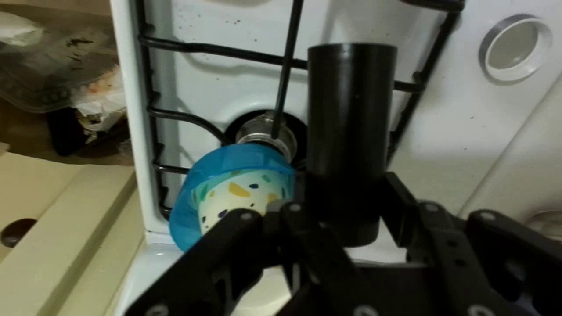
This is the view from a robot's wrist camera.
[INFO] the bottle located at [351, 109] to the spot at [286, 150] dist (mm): 170
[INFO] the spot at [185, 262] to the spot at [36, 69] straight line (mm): 519
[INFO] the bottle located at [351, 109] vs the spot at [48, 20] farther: spot at [48, 20]
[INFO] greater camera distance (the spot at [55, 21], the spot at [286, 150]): spot at [55, 21]
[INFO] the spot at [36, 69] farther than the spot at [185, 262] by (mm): 370
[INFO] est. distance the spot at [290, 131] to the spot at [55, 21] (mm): 325
